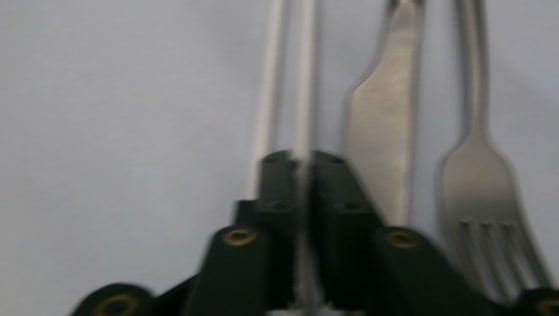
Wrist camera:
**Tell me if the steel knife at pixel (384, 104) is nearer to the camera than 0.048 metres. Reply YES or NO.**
NO.

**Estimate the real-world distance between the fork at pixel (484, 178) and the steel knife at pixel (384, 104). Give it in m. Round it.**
0.04

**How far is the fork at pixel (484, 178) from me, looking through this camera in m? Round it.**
0.11

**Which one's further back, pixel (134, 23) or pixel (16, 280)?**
pixel (134, 23)

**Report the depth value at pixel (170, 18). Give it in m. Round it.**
0.13

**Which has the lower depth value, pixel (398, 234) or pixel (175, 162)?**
pixel (398, 234)

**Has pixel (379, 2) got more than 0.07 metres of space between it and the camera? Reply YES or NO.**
YES.

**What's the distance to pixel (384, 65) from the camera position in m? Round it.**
0.12

